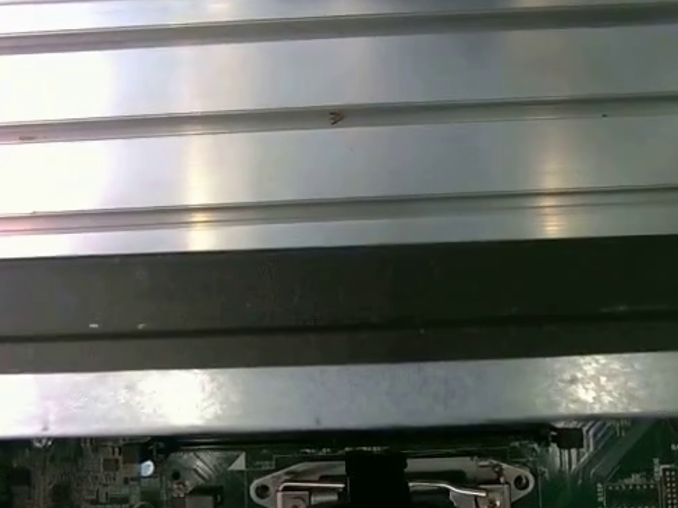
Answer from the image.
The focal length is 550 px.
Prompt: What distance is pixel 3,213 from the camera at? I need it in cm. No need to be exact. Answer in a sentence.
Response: Measured from the camera, pixel 3,213 is 24 centimeters away.

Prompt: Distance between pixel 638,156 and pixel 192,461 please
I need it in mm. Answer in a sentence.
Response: Pixel 192,461 lies at a distance from pixel 638,156 of about 220 millimeters.

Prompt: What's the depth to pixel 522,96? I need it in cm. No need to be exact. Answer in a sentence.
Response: The range from the camera to pixel 522,96 is 24 centimeters.

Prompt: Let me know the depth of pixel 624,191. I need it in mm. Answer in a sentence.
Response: Pixel 624,191 is at a depth of 236 millimeters.

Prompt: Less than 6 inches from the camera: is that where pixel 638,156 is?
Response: no

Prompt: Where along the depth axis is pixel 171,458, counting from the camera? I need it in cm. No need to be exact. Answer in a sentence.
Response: Pixel 171,458 sits 20 centimeters from the camera.

